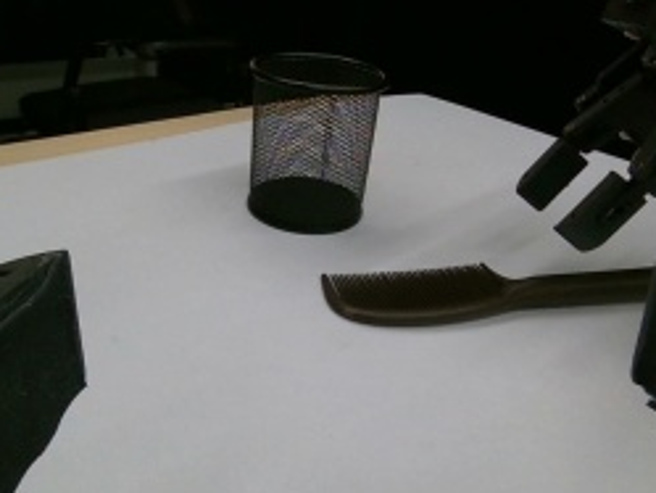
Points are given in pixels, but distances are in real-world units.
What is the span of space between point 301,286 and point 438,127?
0.371 meters

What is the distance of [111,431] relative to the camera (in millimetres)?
222

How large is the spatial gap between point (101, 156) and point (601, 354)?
38.7 centimetres

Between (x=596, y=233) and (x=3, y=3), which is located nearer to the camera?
(x=596, y=233)

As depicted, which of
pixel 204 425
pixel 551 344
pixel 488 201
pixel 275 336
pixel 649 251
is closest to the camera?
pixel 204 425

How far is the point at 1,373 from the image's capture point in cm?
7.0

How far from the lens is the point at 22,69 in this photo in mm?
1596

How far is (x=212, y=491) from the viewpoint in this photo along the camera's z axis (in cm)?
20.4

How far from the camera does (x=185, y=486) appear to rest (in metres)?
0.204

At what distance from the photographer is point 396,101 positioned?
715 millimetres

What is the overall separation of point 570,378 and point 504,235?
15.4cm

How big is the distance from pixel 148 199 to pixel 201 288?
0.393 ft

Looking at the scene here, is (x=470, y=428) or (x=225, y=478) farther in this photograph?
(x=470, y=428)

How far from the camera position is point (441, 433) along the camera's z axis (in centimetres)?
24.2

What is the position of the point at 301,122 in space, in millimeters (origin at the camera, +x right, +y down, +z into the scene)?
(-16, -74, 348)

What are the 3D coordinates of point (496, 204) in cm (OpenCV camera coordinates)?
(13.7, -3.4, 46.7)

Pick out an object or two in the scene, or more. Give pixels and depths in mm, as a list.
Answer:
- cup (314, 141): 354 mm
- comb (422, 296): 322 mm

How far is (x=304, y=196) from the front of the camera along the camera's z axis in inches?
14.69
